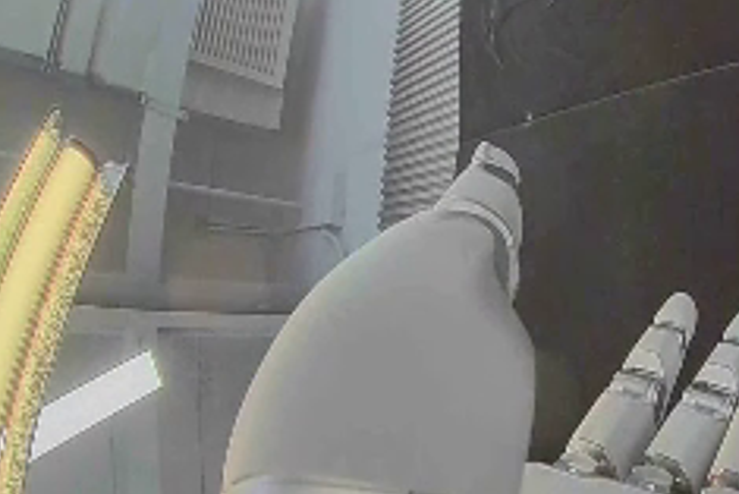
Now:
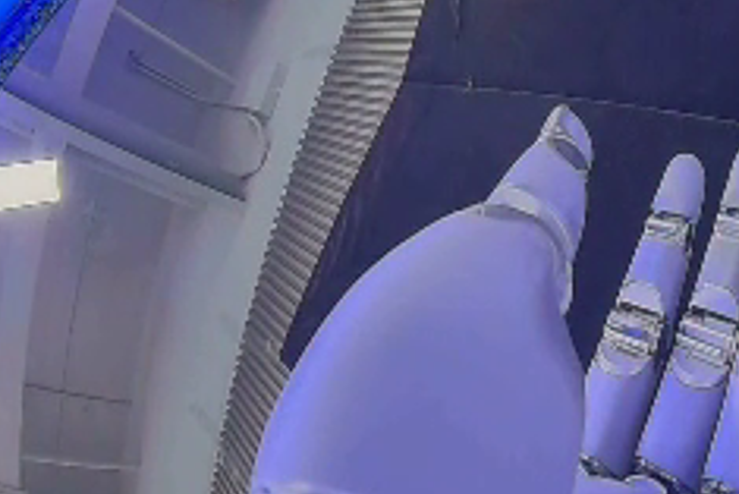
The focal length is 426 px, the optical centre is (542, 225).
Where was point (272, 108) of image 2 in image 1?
[342, 216]
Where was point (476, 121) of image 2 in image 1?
[547, 153]
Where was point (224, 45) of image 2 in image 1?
[281, 175]
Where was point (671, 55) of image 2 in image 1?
[730, 3]
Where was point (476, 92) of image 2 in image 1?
[539, 124]
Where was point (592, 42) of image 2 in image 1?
[644, 24]
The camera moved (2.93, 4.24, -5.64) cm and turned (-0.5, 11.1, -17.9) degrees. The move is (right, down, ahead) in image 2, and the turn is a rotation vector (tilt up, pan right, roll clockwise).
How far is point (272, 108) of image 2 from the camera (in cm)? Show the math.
In image 1: (342, 216)
Lens distortion: too large to triangulate
Estimated depth ≈ 179.6 cm
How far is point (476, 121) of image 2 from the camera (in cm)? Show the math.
In image 1: (547, 153)
Lens distortion: too large to triangulate
Estimated depth ≈ 104.8 cm
